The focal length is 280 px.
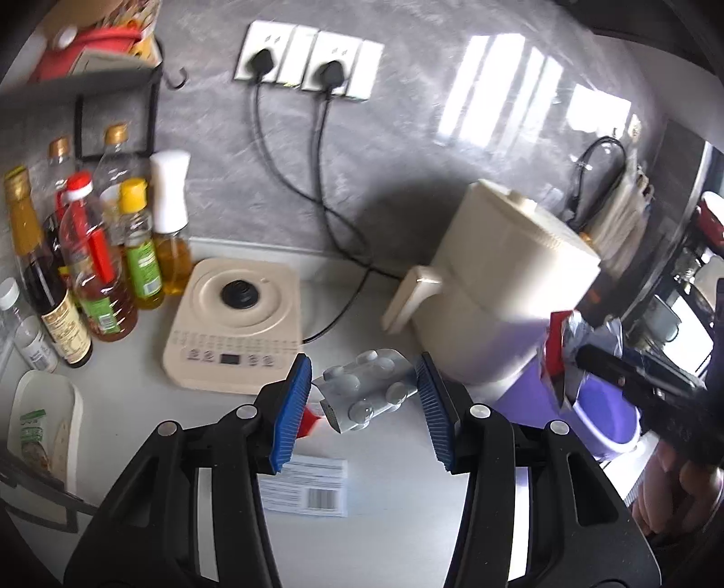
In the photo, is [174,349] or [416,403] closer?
[174,349]

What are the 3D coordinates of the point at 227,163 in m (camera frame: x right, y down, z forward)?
(-0.188, -0.178, 0.330)

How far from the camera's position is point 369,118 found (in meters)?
0.330

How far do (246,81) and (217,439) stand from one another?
383 mm

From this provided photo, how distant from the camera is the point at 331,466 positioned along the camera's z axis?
0.763 ft

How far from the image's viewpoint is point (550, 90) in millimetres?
306

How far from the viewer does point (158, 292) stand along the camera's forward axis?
32.2cm

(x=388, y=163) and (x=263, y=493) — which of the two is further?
(x=388, y=163)

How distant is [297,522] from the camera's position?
7.60 inches

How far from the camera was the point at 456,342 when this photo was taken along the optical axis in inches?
14.00

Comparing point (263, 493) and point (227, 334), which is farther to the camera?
point (227, 334)

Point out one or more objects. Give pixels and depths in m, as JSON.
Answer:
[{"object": "table", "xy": [388, 488], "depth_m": 0.245}, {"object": "air fryer", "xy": [506, 289], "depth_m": 0.287}, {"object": "cooktop", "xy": [239, 326], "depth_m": 0.326}, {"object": "blister pack", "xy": [366, 396], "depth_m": 0.112}]

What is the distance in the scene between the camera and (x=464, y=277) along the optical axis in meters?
0.337

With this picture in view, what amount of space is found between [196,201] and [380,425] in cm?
40.6

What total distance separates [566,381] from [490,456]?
0.445 feet

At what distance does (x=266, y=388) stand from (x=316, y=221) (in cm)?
36.0

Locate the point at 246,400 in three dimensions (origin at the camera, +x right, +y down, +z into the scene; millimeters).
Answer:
(-130, 125, 280)

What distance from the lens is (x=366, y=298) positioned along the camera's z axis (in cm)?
48.1
